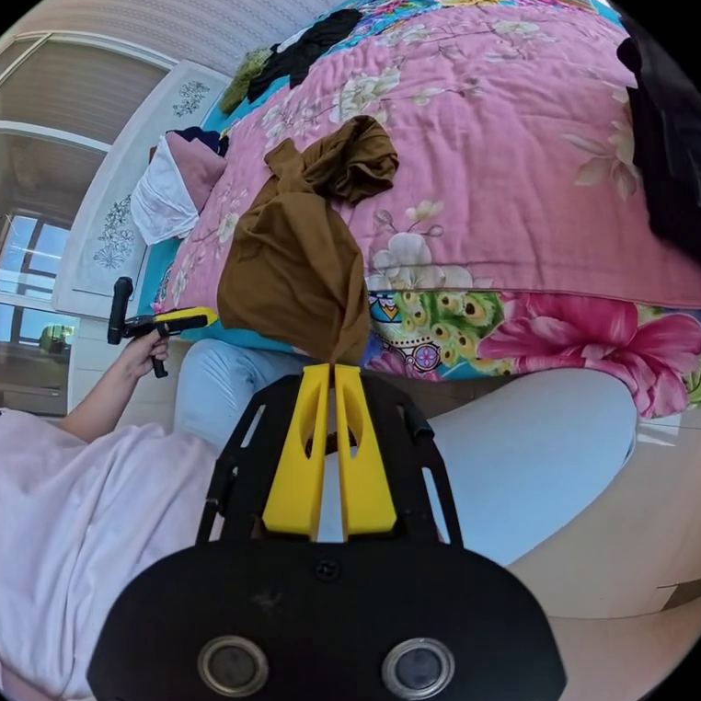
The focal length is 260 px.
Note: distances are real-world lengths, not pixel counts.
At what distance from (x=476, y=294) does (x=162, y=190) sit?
0.870 metres

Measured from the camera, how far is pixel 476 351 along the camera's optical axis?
24.4cm

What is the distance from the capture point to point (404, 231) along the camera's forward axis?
253mm

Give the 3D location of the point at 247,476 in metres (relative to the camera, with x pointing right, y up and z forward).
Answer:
(-0.029, -0.036, 0.065)

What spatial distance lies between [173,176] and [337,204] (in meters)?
0.633

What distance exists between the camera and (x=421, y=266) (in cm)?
24.8

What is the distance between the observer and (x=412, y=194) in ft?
0.825

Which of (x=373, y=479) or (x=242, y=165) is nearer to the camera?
(x=373, y=479)

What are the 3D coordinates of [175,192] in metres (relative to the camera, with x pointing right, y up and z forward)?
(-0.512, 0.486, 0.585)

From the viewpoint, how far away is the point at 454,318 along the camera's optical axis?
0.246 metres

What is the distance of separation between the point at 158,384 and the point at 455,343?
1533mm

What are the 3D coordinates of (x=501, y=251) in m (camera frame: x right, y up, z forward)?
(0.136, 0.089, 0.202)

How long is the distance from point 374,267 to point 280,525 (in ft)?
0.863

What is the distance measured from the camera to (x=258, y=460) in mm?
70

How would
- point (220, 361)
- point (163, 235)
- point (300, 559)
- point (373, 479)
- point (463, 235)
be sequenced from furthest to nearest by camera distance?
point (163, 235)
point (220, 361)
point (463, 235)
point (373, 479)
point (300, 559)

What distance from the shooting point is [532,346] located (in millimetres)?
210

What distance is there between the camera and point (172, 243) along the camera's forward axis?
2.650 ft

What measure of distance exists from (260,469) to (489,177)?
29.5 centimetres

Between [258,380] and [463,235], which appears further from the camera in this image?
[258,380]

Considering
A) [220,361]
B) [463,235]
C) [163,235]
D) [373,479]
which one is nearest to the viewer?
[373,479]

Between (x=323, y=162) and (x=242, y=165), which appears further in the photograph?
(x=242, y=165)

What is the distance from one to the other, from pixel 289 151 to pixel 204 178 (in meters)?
0.420

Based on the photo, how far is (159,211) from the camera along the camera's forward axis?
606 mm
